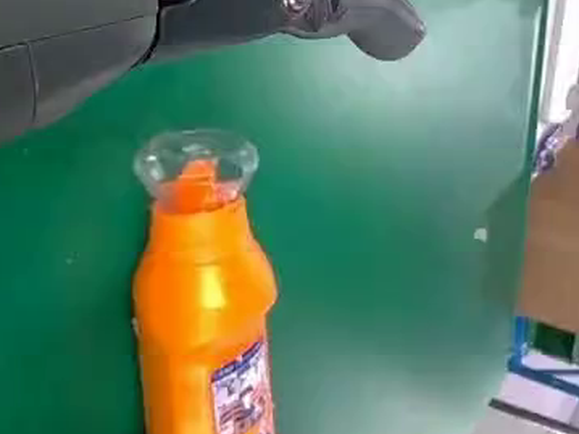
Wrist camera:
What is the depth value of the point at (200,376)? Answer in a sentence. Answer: The distance between the lens and the point at (200,376) is 35.5 cm.
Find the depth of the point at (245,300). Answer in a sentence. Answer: The estimated depth of the point at (245,300) from the camera is 35.9 cm.
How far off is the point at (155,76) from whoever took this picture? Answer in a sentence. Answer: Looking through the camera, the point at (155,76) is about 35.3 cm away.
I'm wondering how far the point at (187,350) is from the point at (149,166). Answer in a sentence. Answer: Going straight from the point at (149,166) to the point at (187,350) covers 9.4 cm.
